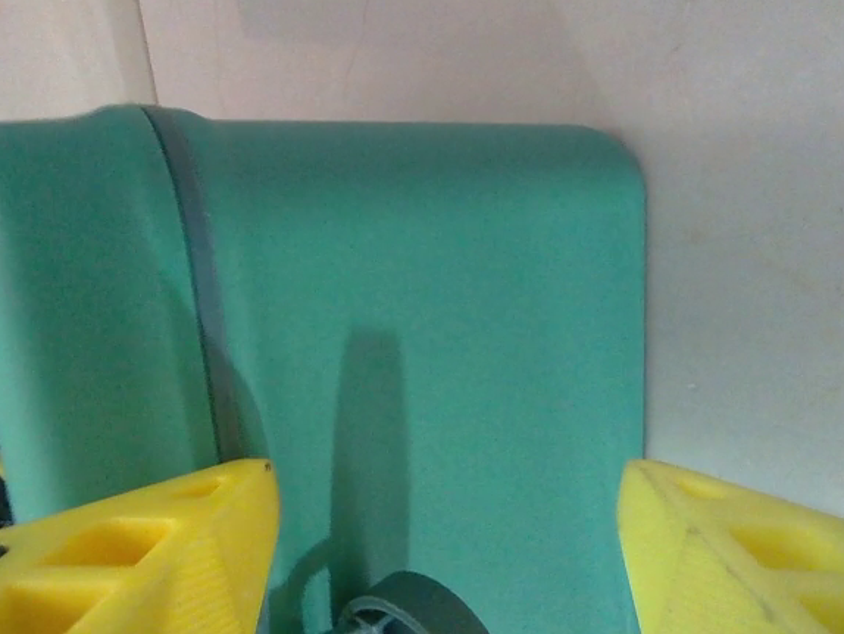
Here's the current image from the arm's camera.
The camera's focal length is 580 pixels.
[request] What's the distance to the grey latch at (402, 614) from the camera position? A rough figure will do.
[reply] 9 cm
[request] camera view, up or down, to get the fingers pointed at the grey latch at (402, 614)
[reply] Down
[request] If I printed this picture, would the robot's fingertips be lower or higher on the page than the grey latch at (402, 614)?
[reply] Higher
